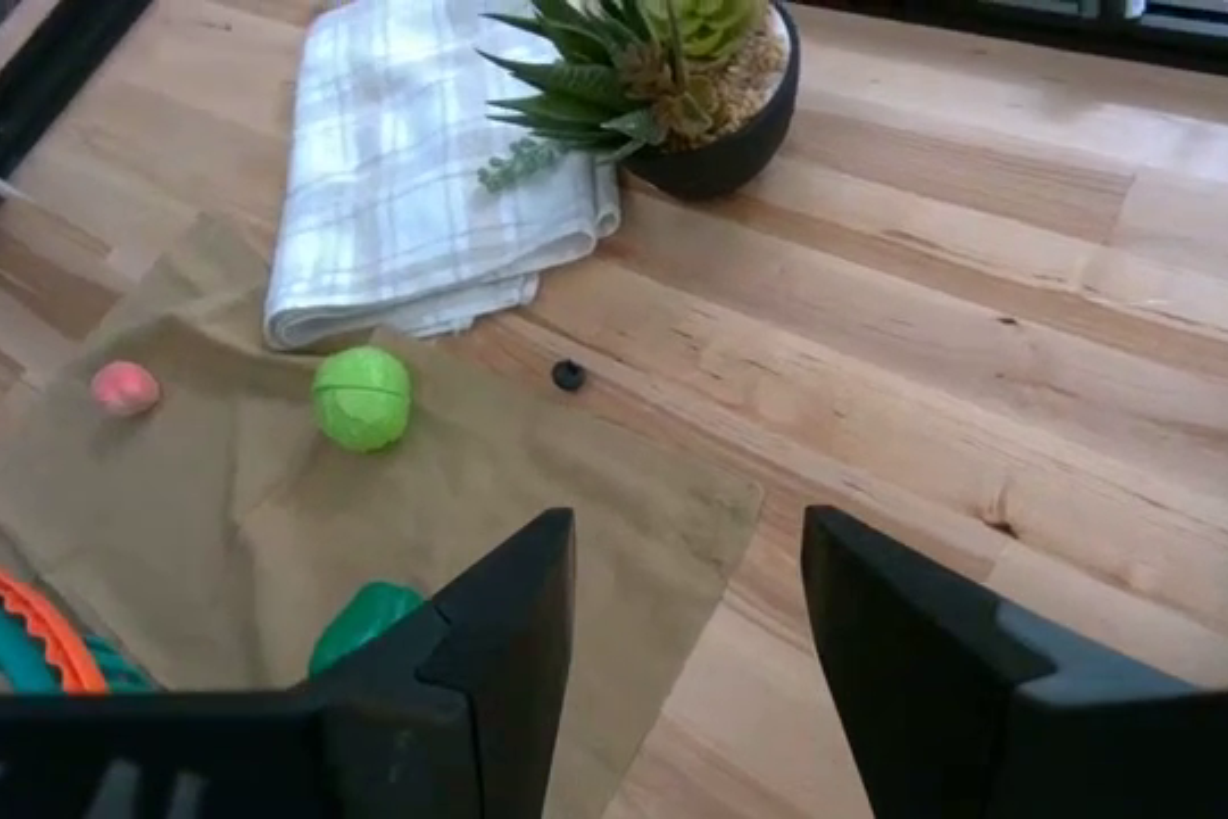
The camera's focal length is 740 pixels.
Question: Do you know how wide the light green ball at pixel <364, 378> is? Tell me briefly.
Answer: About 4.7 cm across.

